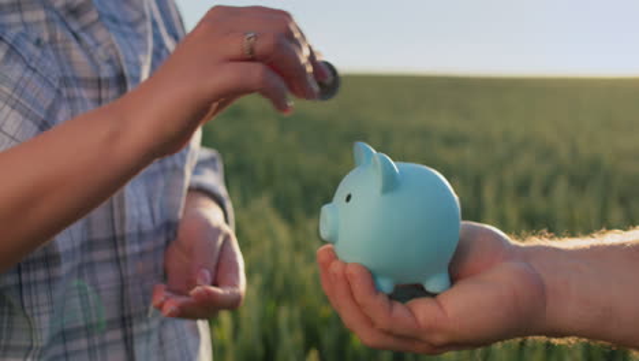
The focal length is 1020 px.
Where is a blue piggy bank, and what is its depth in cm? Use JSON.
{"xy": [393, 222], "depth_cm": 67.1}
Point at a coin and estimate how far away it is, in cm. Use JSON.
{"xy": [329, 85], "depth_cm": 67.7}
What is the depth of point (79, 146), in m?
0.590
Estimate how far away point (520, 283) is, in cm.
68.6
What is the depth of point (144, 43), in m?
0.785
